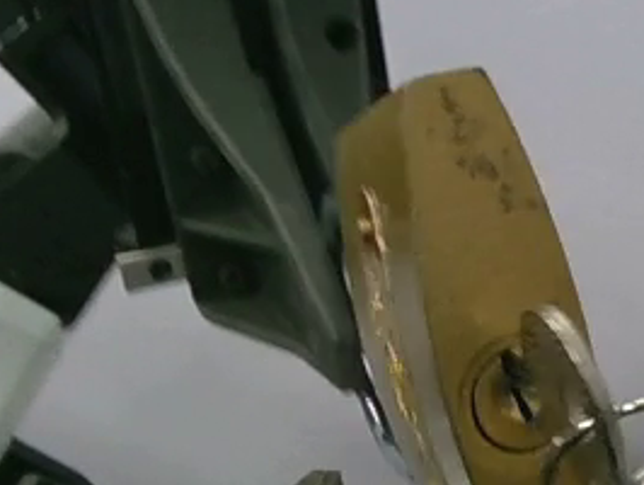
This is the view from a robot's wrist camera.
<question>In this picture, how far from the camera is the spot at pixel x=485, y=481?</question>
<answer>116 millimeters.</answer>
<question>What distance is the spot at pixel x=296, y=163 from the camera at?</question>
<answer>220 millimeters.</answer>
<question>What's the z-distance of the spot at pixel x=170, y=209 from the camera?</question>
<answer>248 millimeters.</answer>
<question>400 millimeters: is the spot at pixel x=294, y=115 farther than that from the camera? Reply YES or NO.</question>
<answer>NO.</answer>
